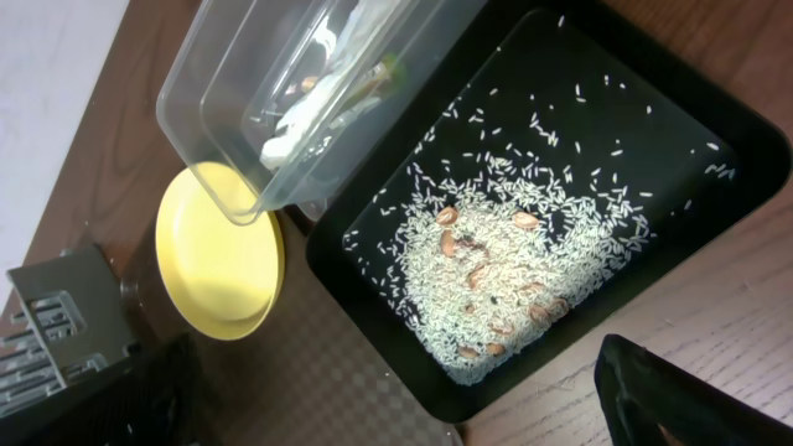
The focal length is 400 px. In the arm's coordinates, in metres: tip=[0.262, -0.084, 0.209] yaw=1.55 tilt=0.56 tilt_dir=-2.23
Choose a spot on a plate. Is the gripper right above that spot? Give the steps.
Plate: pixel (223, 253)
Where the gripper would land: (531, 242)
Offset right in the picture ~ -0.316 m
Offset up in the picture ~ -0.037 m
Picture right, in the arm's axes = (cos(yaw), sin(yaw)) = (cos(1.55), sin(1.55)) = (0.021, 1.000)
Picture up, in the arm's axes = (-sin(yaw), cos(yaw)) = (-1.000, 0.021)
Move = offset right * picture right + offset up * picture up = -0.316 * (0.021, 1.000) + (-0.037) * (-1.000, 0.021) = (0.030, -0.317) m
Goal = tip + move = (0.262, -0.084) + (0.030, -0.317) = (0.292, -0.401) m
Distance to move = sqrt(0.030**2 + (-0.317)**2) = 0.318 m
Lined up (within 0.02 m)? 0.318 >= 0.02, so no
